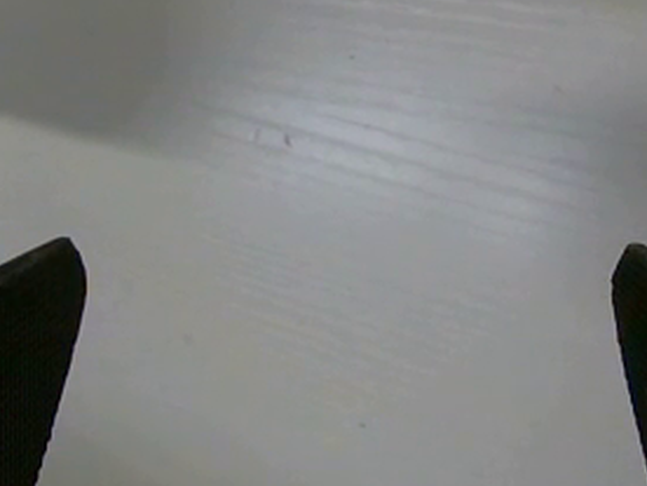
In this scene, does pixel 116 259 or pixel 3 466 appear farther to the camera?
pixel 116 259

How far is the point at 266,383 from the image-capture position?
306 millimetres

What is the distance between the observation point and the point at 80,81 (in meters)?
0.287

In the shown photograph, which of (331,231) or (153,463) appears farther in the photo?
(153,463)

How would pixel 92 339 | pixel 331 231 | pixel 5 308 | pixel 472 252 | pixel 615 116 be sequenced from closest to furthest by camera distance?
1. pixel 5 308
2. pixel 615 116
3. pixel 472 252
4. pixel 331 231
5. pixel 92 339

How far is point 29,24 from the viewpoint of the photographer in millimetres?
288

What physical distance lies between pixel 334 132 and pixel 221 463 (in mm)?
142

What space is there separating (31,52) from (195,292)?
3.63 inches

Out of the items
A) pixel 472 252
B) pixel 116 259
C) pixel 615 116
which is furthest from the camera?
pixel 116 259

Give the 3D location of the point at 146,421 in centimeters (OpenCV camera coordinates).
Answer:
(-6.3, 6.3, 34.6)

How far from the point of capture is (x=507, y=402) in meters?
0.260

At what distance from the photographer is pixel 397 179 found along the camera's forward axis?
0.803 ft

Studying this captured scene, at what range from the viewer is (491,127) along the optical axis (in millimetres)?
224

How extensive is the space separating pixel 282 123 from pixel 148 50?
47 mm

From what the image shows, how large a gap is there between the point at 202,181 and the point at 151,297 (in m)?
0.054

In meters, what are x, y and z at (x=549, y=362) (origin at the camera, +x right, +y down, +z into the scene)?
(0.060, 0.032, 0.247)

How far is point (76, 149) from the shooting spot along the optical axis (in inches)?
11.85

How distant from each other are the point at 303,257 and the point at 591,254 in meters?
0.086

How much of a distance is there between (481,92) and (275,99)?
61mm

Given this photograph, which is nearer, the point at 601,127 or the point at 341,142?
the point at 601,127

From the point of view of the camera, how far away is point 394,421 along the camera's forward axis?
0.934ft

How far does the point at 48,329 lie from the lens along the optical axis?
0.138 metres

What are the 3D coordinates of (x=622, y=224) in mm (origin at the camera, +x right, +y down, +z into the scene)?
(72, -5, 218)
